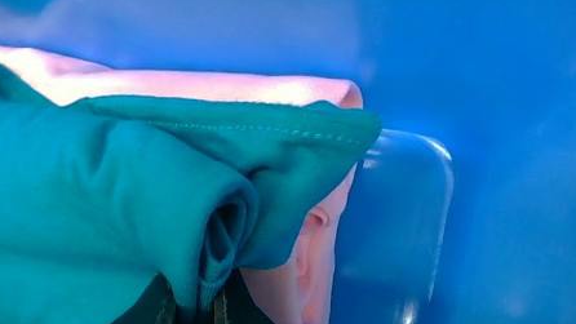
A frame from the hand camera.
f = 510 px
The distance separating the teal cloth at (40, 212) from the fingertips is 5 cm.
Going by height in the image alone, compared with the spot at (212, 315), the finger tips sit higher.
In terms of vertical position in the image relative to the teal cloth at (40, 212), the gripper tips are further down.
